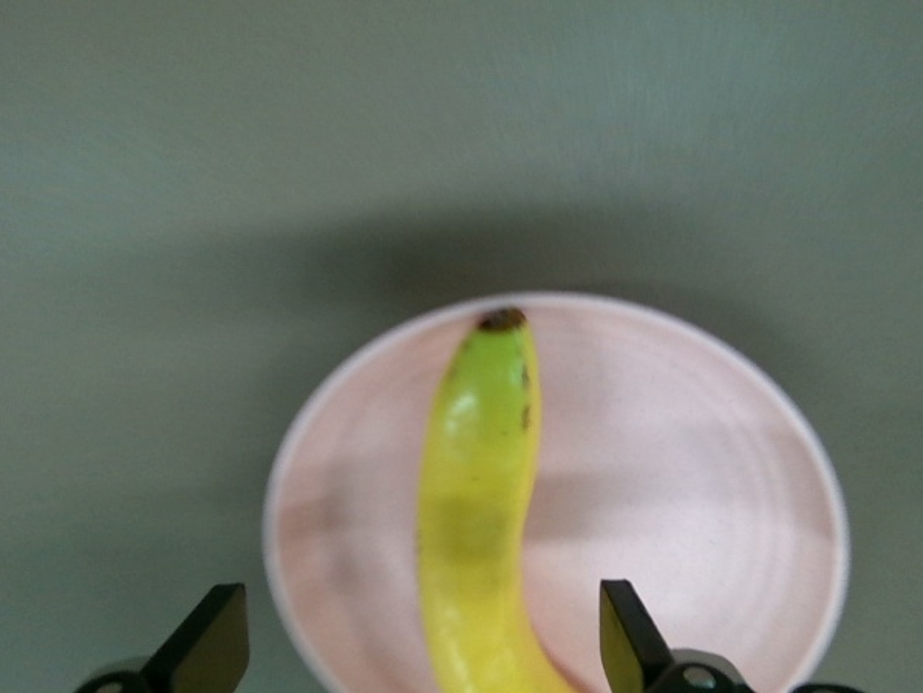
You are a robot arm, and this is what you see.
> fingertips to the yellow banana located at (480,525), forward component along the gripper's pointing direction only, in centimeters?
3.2 centimeters
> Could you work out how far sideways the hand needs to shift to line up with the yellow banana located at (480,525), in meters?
0.017 meters right
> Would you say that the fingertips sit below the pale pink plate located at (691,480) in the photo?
yes
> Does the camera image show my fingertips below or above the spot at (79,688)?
above
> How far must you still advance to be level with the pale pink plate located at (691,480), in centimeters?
4.6 centimeters
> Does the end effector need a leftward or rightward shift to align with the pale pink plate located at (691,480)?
right
